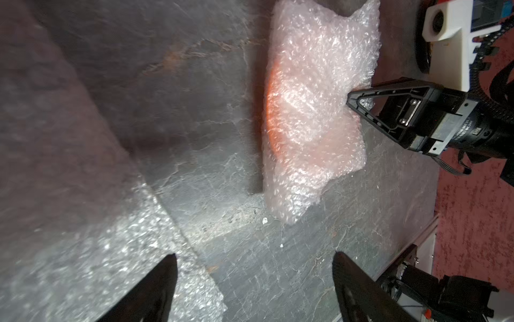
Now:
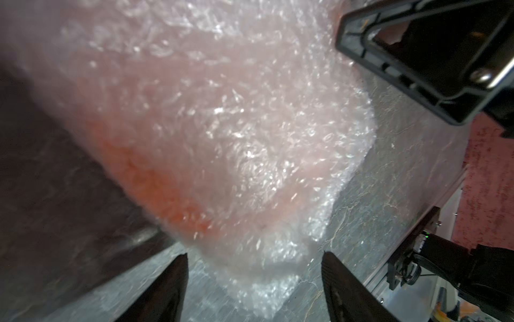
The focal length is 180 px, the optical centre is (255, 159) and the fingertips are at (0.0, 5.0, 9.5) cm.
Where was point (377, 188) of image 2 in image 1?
[367, 216]
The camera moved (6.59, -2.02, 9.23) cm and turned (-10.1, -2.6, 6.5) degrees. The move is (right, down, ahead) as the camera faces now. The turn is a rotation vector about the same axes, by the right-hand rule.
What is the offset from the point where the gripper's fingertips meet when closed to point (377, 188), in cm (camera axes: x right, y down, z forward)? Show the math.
Match in image 1: (367, 216)
Lens distortion: small, but non-square pixels can throw off triangulation
Depth by eye ~ 23.4 cm
Right of the camera ~ 15.9 cm
Down from the camera ~ 3.5 cm
From the fingertips = (right, down, depth) - fingertips = (15.9, 3.5, 23.4) - (0.0, 5.0, 9.5) = (15.9, -1.5, 13.9) cm
Would closing now pinch that exact spot? no
